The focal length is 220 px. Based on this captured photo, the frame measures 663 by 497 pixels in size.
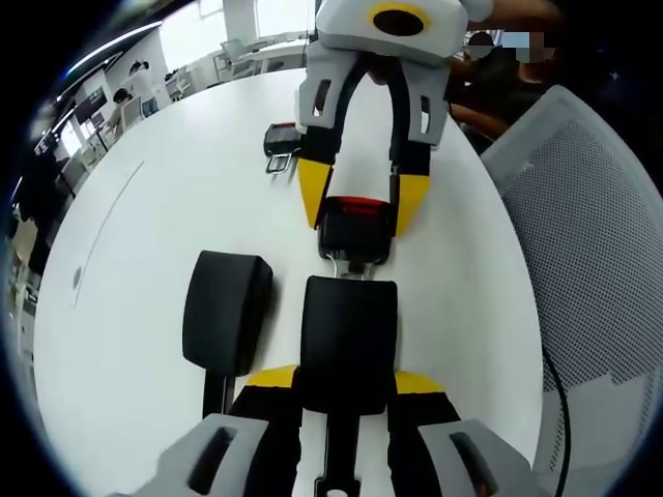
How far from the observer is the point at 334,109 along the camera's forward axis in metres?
0.113

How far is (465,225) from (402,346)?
0.418 feet

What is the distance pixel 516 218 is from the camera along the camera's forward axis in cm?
19.7

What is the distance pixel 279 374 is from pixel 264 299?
2.36 inches

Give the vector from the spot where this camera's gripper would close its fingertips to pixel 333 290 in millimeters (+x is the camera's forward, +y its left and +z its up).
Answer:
(5, 8, 44)

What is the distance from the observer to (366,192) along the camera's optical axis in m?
0.194

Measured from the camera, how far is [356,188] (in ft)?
0.642

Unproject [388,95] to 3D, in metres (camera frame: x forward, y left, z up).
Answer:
(0.314, -0.091, 0.316)

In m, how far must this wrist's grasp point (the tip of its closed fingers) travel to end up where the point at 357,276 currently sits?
0.062

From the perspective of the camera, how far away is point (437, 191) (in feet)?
0.650

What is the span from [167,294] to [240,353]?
104mm

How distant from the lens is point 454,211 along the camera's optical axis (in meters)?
0.187

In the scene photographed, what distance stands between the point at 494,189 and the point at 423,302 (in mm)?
181

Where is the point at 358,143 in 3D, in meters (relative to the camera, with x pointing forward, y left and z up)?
(0.230, -0.022, 0.143)

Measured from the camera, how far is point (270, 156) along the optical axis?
20.8 cm

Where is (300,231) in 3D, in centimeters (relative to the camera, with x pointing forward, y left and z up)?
(17.5, 3.2, 2.7)

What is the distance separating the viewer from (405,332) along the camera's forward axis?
140mm

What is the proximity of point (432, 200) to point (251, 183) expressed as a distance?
0.595 feet

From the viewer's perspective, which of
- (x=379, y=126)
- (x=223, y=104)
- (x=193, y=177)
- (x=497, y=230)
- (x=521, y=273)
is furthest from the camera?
(x=223, y=104)

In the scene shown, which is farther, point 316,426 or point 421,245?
point 421,245

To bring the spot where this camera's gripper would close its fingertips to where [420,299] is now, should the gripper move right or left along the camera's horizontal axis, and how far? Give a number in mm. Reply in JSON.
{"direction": "right", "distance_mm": 54}

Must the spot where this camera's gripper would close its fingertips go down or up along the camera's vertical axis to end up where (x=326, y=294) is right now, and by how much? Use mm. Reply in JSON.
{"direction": "up", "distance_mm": 42}

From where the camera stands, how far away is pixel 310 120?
11.6 cm

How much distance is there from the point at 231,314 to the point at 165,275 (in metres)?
0.109

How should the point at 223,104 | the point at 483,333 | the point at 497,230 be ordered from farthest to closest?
the point at 223,104 → the point at 497,230 → the point at 483,333

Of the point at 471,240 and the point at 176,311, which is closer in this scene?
the point at 176,311

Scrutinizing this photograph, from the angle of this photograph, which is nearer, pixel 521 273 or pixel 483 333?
pixel 483 333
